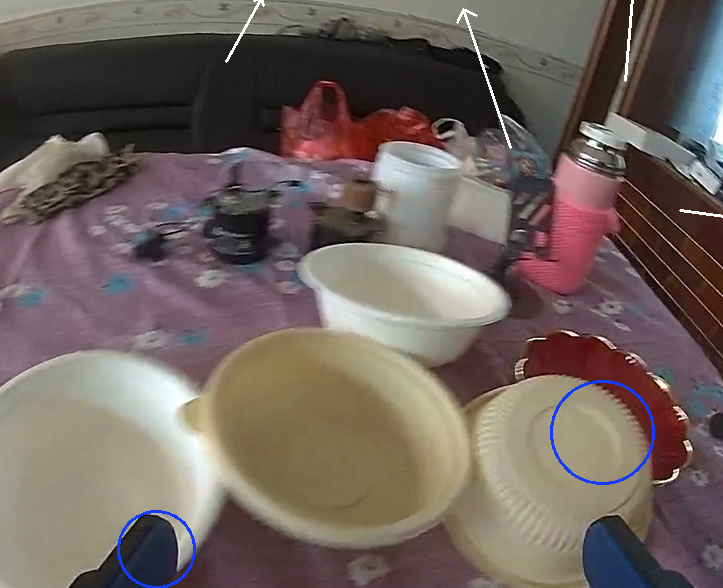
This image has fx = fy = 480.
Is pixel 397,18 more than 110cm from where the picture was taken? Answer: yes
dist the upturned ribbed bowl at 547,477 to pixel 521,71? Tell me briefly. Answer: The direct distance between the upturned ribbed bowl at 547,477 and pixel 521,71 works out to 183.3cm.
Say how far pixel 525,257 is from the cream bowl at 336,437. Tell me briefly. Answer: Measured in 3D, the distance from pixel 525,257 to the cream bowl at 336,437 is 27.2cm.
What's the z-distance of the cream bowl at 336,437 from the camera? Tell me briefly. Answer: Measured from the camera, the cream bowl at 336,437 is 29.0cm away.
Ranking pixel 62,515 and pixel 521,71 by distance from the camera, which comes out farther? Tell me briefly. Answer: Of the two, pixel 62,515 and pixel 521,71, the farther is pixel 521,71.
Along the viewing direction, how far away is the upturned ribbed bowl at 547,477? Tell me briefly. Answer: The upturned ribbed bowl at 547,477 appears at a camera distance of 22.6cm.
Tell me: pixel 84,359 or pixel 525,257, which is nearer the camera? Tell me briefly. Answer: Weighing pixel 84,359 against pixel 525,257 for camera distance, the nearer is pixel 84,359.
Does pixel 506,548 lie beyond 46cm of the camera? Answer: no
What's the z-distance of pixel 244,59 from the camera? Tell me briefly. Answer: Relative to the camera, pixel 244,59 sits at a depth of 132.2cm.
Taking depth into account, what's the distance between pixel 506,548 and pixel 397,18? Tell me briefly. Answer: From pixel 506,548 to pixel 397,18 it is 171.7cm.
